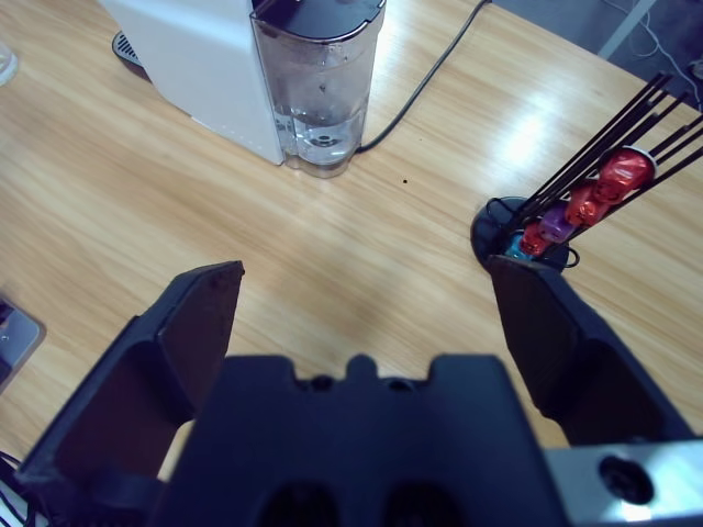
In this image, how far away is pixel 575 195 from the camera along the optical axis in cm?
25.2

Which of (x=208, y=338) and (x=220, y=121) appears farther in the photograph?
(x=220, y=121)

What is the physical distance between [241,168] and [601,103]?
49.6 centimetres

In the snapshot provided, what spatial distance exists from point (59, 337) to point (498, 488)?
0.404 meters

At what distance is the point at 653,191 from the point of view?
414 mm

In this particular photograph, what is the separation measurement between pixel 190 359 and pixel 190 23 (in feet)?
0.954

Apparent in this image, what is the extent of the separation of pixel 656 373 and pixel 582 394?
0.386 m

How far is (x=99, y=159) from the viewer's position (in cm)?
36.3

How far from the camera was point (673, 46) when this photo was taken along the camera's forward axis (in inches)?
64.93

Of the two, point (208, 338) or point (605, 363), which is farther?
point (208, 338)

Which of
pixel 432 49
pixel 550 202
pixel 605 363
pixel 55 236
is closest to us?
pixel 605 363

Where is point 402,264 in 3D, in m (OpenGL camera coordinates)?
(0.046, 0.016, -0.358)

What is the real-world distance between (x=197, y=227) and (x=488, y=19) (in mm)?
513

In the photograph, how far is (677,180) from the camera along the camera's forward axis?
42.3 cm

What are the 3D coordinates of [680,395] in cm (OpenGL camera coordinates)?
(34.4, -12.6, -34.0)

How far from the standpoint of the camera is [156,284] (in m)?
0.328

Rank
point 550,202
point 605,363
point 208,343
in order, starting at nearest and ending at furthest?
point 605,363, point 208,343, point 550,202

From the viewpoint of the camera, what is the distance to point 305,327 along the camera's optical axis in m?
0.329

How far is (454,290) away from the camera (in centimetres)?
35.4

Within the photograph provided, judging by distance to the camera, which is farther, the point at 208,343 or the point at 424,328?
the point at 424,328

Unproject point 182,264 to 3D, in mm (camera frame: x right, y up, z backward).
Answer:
(-183, 15, -336)

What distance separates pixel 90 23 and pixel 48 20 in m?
0.066

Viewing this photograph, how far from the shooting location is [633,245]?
1.276 ft
